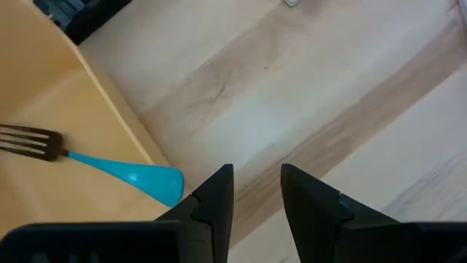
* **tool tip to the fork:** 20.3 cm.
